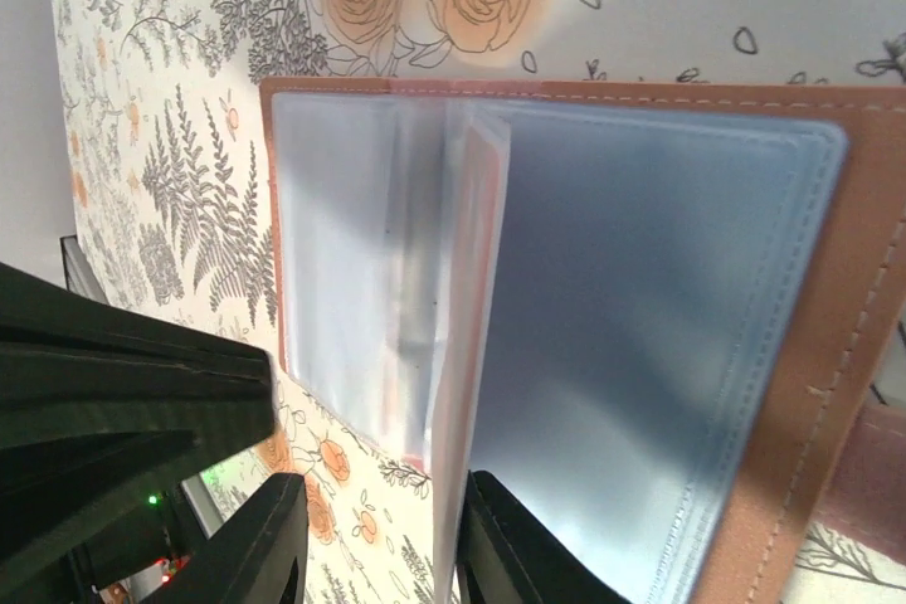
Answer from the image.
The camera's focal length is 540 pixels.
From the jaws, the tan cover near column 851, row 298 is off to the right as seen in the photo.
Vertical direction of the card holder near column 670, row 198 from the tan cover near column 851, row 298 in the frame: up
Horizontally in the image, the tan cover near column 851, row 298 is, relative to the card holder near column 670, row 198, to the right.
